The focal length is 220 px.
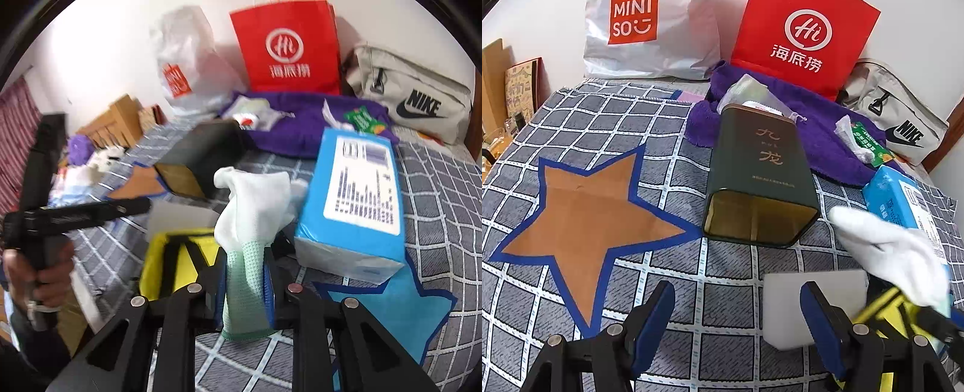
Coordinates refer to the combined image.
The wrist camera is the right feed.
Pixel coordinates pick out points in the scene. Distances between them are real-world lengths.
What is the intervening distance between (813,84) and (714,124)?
0.905 ft

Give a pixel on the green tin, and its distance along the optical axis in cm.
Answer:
(761, 170), 15.4 cm

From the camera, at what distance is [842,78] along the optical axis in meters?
0.358

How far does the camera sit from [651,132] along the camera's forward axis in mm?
253

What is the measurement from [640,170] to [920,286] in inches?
10.52

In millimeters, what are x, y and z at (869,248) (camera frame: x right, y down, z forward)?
(120, 40, 153)

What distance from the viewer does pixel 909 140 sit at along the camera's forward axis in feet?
1.278

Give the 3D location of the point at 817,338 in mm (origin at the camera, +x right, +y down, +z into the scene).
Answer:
(41, 61, 76)

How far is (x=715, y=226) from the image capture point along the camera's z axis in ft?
0.564

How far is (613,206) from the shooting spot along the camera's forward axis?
0.180m

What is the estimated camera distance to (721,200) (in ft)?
0.480

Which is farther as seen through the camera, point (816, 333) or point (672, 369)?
point (672, 369)

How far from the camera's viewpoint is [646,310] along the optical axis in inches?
3.21

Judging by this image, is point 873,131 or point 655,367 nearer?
point 655,367

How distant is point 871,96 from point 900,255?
410 mm

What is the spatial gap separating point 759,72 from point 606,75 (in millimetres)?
279

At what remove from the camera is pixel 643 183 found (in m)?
0.201

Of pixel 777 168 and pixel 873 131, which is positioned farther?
pixel 873 131
